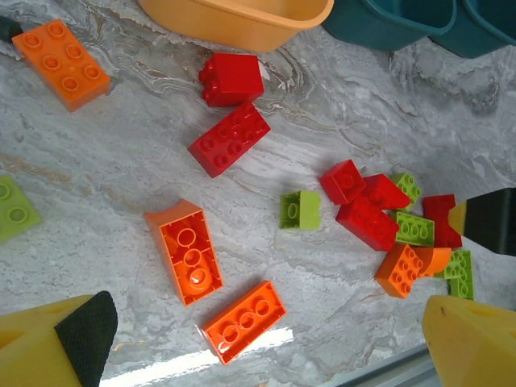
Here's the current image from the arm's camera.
If a card slides sideways across the lens and the lime green lego @ (300, 205) is still visible after the orange lego @ (51, 48) is hidden, which side did the card come from, right or left?
left
After a horizontal mirror of the image, is the green brick @ (404, 181) found to the left or right of the orange lego @ (51, 48)?
left
Trimming the picture from its right side, which would disappear sooner: the green brick @ (404, 181) or the lime green lego @ (300, 205)?
the green brick
With depth measured from the camera, does `depth(the green brick @ (404, 181)) < depth(the orange lego @ (51, 48))` hold?
no
